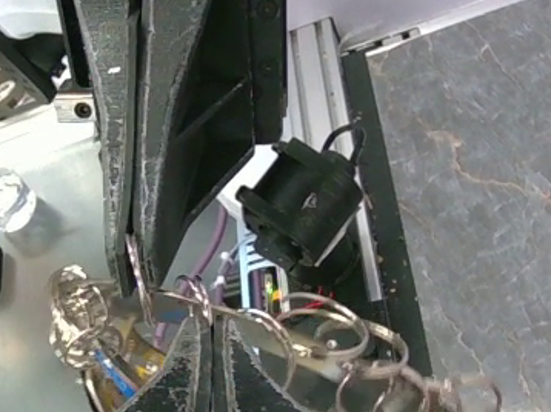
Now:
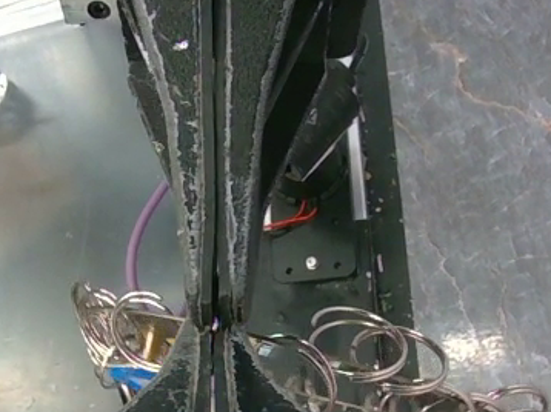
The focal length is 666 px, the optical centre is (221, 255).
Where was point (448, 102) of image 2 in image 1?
[449, 184]
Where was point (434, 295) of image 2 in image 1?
[455, 368]
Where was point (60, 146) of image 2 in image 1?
[87, 254]
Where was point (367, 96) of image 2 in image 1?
[371, 184]
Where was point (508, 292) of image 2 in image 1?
[527, 360]
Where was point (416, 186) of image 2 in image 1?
[426, 265]
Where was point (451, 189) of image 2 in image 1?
[460, 265]
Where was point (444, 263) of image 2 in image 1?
[461, 336]
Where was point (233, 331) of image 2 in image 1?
on the gripper
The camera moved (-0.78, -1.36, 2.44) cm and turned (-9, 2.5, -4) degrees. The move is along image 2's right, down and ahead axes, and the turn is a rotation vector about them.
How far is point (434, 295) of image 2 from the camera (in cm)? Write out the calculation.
Match in image 1: (455, 368)
Lens distortion: small
Corrected for the turn = (455, 368) rotated by (9, -2.5, 4) degrees = (415, 276)
Disparity in x = 415 - 434 = -19 px
Pixels from centre = 415 - 221 = 194 px
Depth = (focal length * move right - pixels from centre * move ahead) / disparity = (666 * (-0.78) - 194 * 2.44) / (-19) = (-519.48 - 473.36) / (-19) = -992.84 / (-19) = 52.3 cm
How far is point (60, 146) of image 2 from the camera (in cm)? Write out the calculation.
Match in image 1: (87, 254)
Lens distortion: small
Corrected for the turn = (87, 254) rotated by (9, -2.5, 4) degrees = (58, 137)
Disparity in y = 137 - 146 = -9 px, too small to triangulate
Depth by eye ~ 69.5 cm
